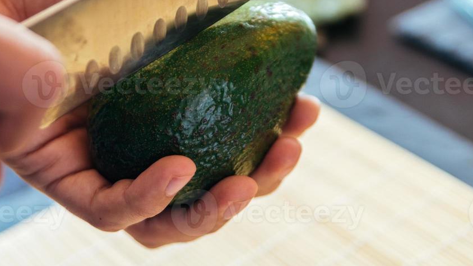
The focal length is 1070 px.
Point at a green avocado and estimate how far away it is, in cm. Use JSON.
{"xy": [208, 99], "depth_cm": 45.2}
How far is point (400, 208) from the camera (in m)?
0.549
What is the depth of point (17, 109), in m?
0.367
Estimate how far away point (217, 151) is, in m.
0.467
